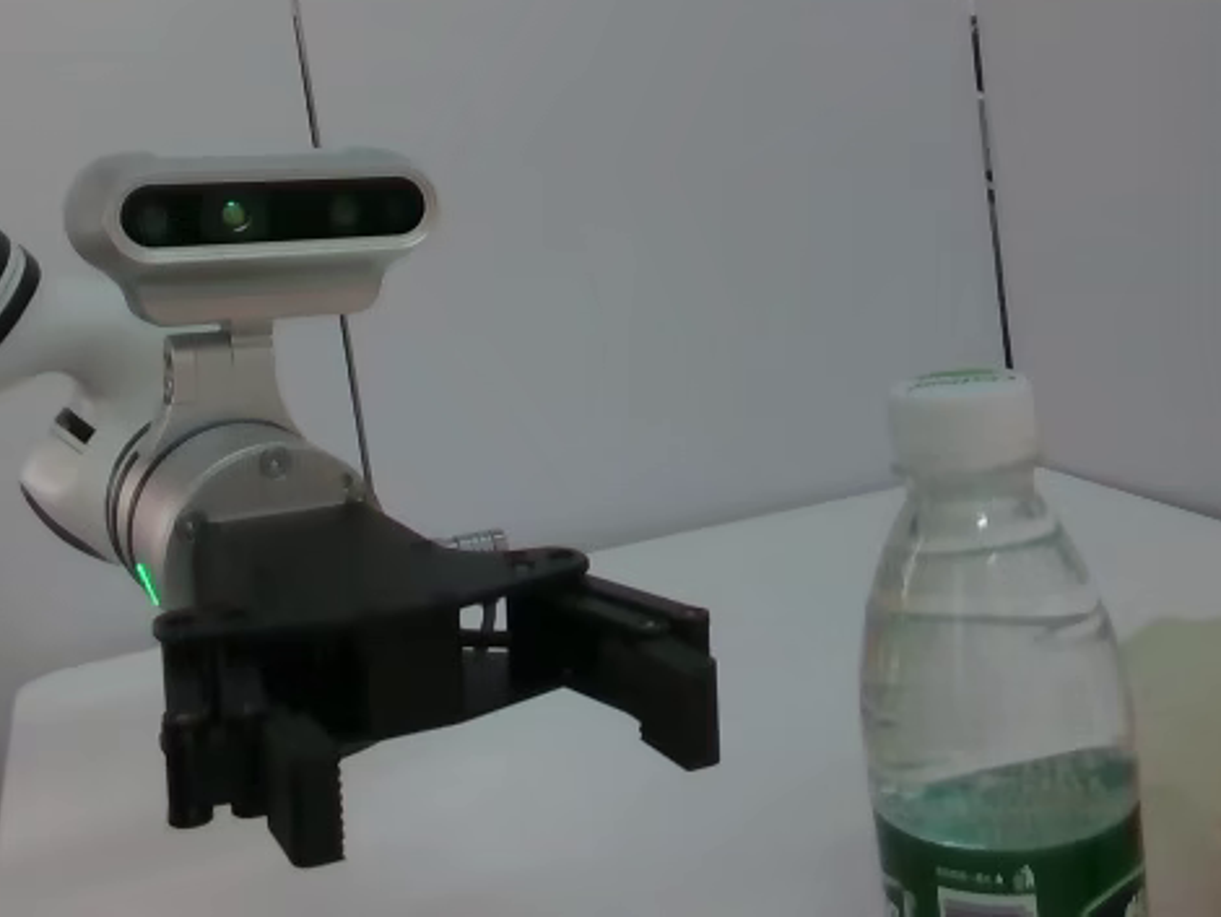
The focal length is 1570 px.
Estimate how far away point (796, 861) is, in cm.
51.1
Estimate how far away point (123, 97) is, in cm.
81.2
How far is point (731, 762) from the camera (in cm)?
59.3
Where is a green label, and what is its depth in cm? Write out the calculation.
Location: (1092, 876)
Endpoints: (885, 870), (1142, 864)
Apparent span = √((1142 − 885)² + (870 − 864)²) = 257 px
Real span ≈ 5.5 cm
Depth = focal length × real span ÷ apparent span = 1570 × 5.5 ÷ 257 = 33.6 cm
